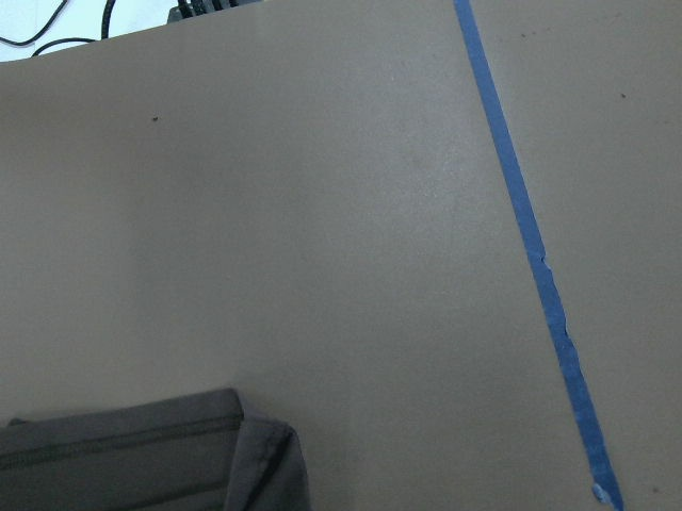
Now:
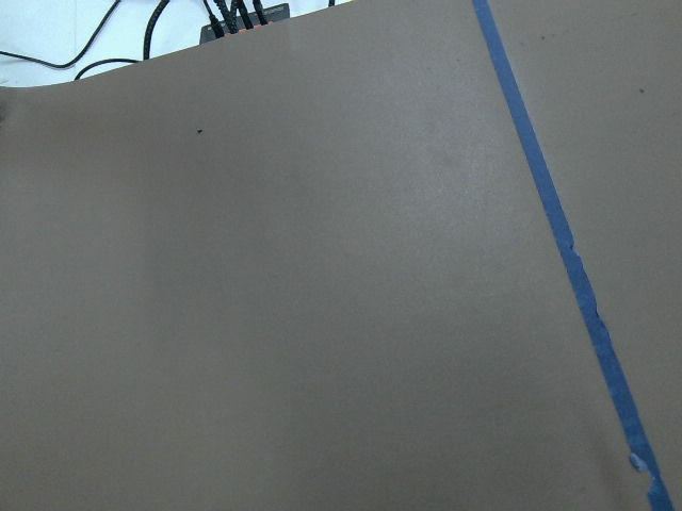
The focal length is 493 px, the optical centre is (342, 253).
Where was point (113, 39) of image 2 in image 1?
[74, 18]
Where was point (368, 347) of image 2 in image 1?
[322, 359]
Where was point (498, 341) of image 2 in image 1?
[460, 357]
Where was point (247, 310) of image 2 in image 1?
[196, 314]
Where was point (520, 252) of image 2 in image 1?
[488, 263]
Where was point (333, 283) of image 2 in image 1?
[288, 289]
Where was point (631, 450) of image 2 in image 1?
[594, 481]
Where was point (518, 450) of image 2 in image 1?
[476, 476]
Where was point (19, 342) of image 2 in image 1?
out of view
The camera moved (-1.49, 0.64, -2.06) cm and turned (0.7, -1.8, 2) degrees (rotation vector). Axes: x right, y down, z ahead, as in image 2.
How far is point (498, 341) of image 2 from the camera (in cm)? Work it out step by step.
Same point in image 1: (460, 357)
Lens distortion: small
With the camera's turn undone = (460, 357) rotated by (-0.7, 1.8, -2) degrees = (481, 360)
Shift in y = 360 - 341 = 19 px
Pixels from centre = 360 - 253 = 107 px
Depth = (focal length * move down - pixels from centre * move ahead) / shift = (493 * 0.64 - 107 * (-2.06)) / 19 = (315.52 - (-220.42)) / 19 = 535.94 / 19 = 28.2 cm
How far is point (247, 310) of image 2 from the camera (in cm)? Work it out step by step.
Same point in image 1: (196, 314)
Lens distortion: small
With the camera's turn undone = (196, 314) rotated by (-0.7, 1.8, -2) degrees = (215, 324)
Shift in x = 215 - 247 = -32 px
Pixels from centre = 215 - 342 = -127 px
Depth = (focal length * move right - pixels from centre * move ahead) / shift = (493 * (-1.49) - (-127) * (-2.06)) / (-32) = (-734.57 - 261.62) / (-32) = -996.19 / (-32) = 31.1 cm
